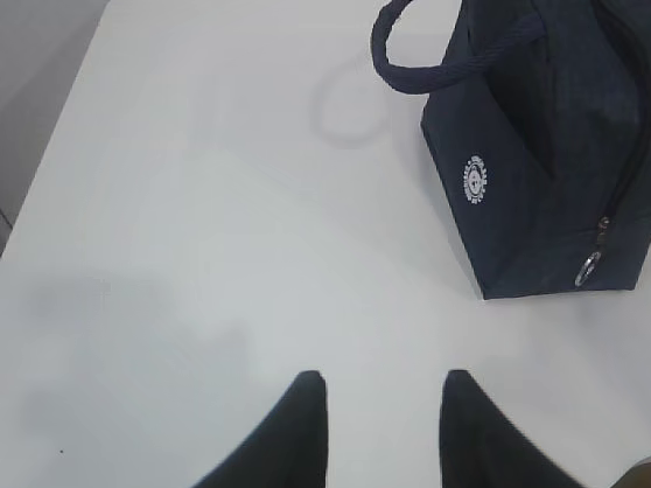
Prompt: Tell me how far the end effector's fingertips are from the lunch bag seen at (560, 140).
a) 6.1 inches b) 2.7 inches c) 9.3 inches d) 4.0 inches
Response: c

